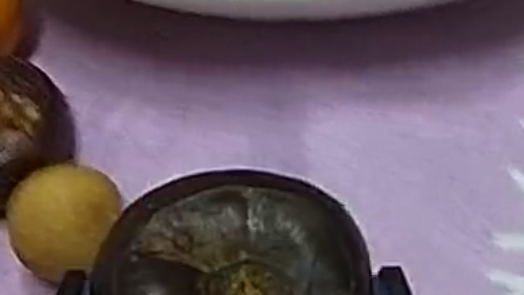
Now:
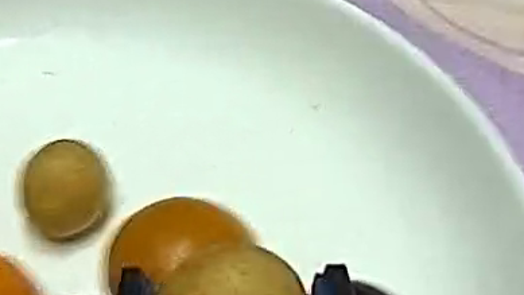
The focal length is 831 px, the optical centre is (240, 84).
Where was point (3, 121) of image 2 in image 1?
out of view
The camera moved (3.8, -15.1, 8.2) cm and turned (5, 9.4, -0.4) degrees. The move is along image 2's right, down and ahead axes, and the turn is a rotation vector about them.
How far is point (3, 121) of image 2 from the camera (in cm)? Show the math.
Match in image 1: out of view, so can't triangulate
Estimated depth ≈ 24.8 cm
